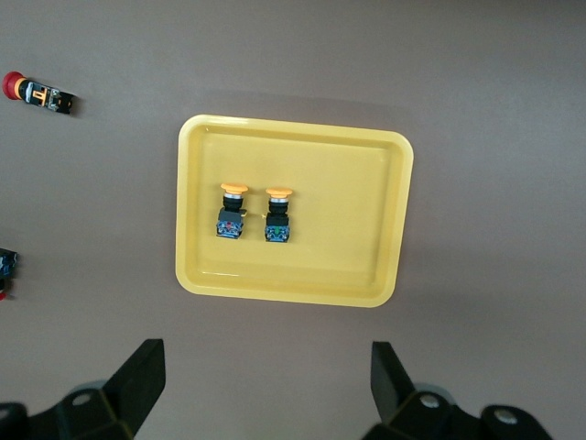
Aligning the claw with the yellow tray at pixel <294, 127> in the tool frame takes 1cm to the right and 15cm up.
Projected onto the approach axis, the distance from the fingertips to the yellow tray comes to 36cm.
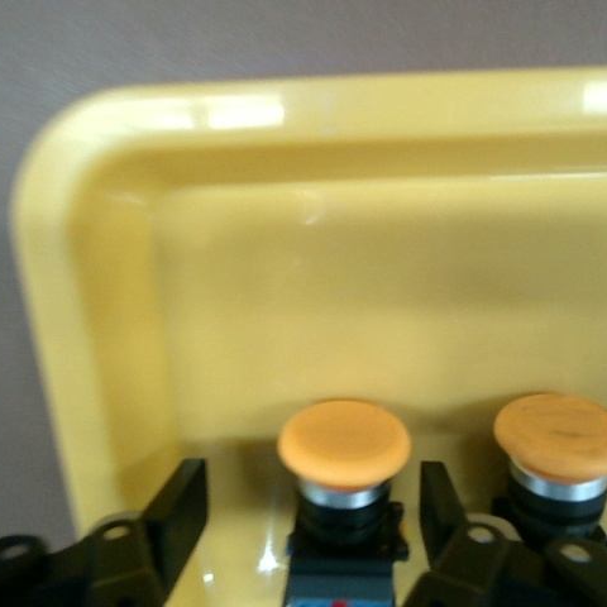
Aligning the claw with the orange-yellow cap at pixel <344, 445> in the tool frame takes 1cm to the right and 2cm up.
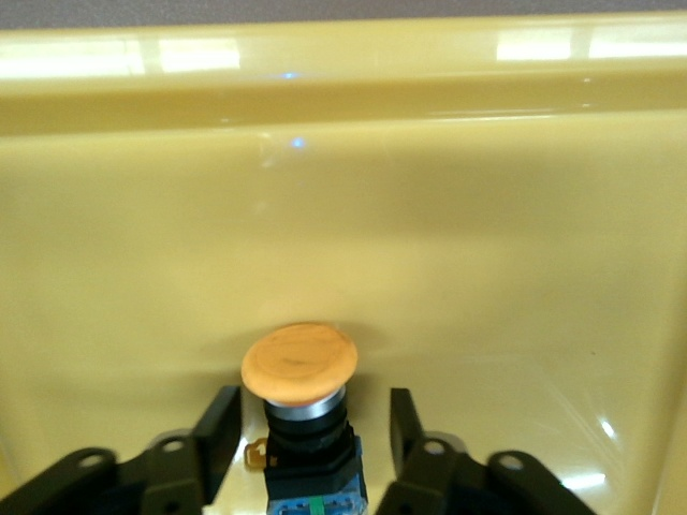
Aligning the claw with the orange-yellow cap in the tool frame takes 0cm to the left and 3cm up.
